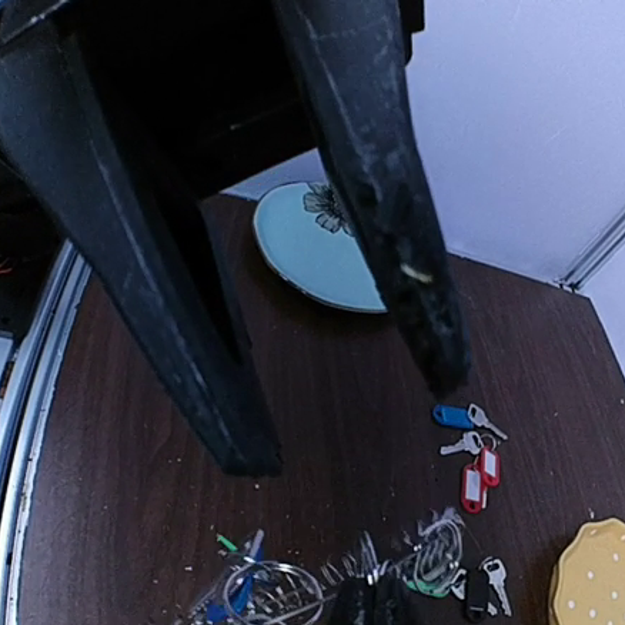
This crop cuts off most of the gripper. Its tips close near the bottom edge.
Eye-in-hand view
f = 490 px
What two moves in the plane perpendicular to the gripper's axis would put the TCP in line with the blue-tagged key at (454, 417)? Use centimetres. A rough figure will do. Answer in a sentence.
Move 8 centimetres right and 17 centimetres down.

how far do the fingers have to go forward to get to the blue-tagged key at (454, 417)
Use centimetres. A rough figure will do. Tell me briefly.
Approx. 33 centimetres.

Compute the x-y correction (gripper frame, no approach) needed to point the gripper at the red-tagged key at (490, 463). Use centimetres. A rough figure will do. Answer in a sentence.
It's 12 centimetres right and 20 centimetres down in the gripper's frame.

